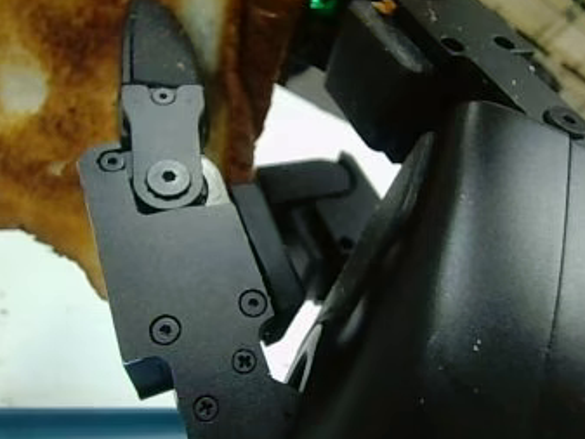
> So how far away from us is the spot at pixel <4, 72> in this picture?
It's about 4.4 inches away.
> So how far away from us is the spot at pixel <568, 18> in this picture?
It's about 98.1 inches away.
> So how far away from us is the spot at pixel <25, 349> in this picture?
It's about 9.5 inches away.
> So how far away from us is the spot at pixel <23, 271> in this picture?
It's about 10.3 inches away.
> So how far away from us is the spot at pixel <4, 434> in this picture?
It's about 8.4 inches away.
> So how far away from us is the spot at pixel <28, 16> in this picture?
It's about 4.3 inches away.
